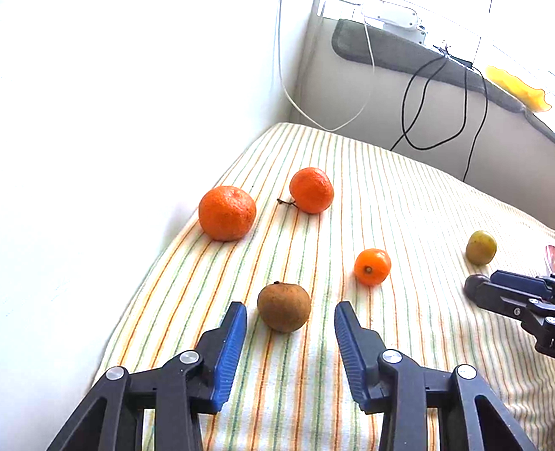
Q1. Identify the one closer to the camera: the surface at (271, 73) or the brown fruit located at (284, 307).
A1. the brown fruit located at (284, 307)

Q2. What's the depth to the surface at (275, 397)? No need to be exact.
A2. 10 centimeters

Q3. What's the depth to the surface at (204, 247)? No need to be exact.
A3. 16 centimeters

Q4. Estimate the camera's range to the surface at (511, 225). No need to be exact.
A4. 27 centimeters

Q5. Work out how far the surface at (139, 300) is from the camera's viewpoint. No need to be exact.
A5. 13 centimeters

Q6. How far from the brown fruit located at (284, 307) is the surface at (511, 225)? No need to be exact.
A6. 38 centimeters

